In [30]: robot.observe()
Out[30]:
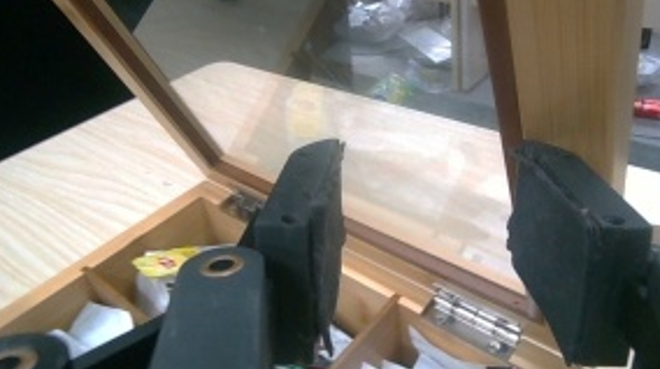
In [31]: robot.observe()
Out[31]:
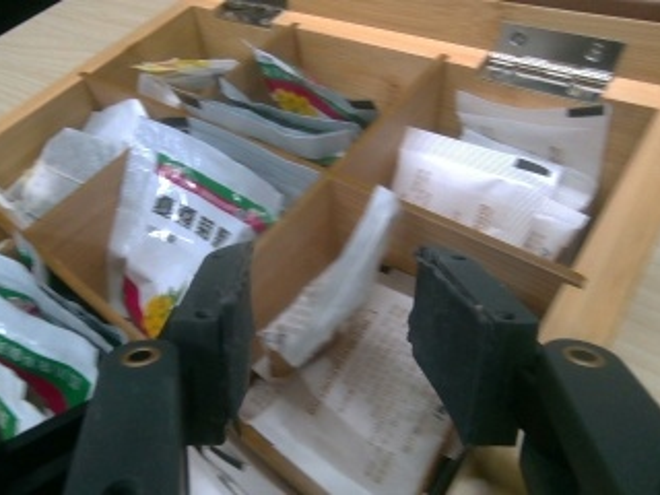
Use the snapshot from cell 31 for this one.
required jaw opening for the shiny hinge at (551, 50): 0.018 meters
